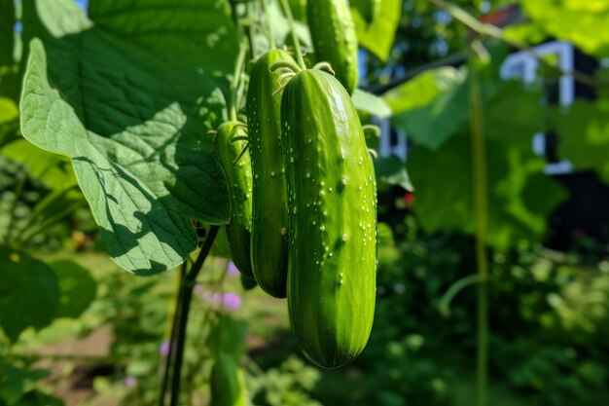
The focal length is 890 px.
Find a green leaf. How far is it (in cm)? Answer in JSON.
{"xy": [128, 143], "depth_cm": 45.9}
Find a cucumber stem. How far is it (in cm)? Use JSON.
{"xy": [236, 80], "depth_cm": 47.4}
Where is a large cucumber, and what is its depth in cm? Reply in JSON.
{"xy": [328, 218], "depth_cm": 41.7}
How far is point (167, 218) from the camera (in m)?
0.439
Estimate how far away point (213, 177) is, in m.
0.455
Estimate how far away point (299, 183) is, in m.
0.421
